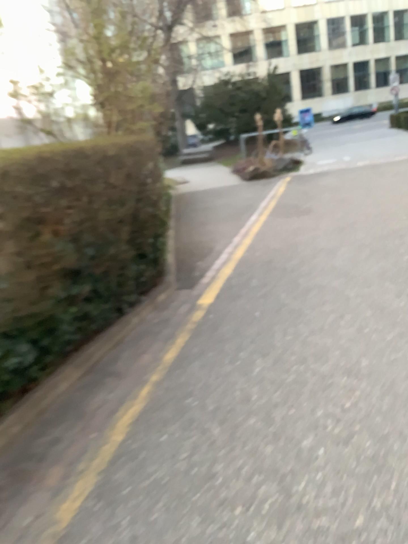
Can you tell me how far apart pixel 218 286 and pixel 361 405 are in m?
2.32

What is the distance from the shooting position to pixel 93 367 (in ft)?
10.4

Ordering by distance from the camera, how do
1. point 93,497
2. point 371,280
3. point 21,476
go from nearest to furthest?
1. point 93,497
2. point 21,476
3. point 371,280

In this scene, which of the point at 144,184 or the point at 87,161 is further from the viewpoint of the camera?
the point at 144,184

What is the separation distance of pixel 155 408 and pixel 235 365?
0.60 metres

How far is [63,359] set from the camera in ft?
10.3

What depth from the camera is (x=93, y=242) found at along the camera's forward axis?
11.1 ft

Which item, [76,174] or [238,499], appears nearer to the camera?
[238,499]

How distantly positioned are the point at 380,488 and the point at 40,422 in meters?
1.81

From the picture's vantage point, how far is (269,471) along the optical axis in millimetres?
1941

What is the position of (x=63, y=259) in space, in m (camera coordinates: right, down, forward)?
(-0.94, -0.05, 3.10)

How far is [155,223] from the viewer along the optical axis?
4.44 metres

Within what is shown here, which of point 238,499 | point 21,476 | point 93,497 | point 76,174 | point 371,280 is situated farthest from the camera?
point 371,280

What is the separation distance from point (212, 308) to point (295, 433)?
188 cm

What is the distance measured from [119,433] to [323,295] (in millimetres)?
2103

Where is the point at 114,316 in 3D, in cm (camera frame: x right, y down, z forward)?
(-72, 42, 377)

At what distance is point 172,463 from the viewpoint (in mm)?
2096

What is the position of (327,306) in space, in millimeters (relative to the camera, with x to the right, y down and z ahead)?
(970, 312, 3582)

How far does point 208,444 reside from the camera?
2.19m

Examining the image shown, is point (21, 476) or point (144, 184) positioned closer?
point (21, 476)

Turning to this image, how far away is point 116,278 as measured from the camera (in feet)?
12.3

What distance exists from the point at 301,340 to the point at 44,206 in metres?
1.86

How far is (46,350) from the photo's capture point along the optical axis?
2904mm
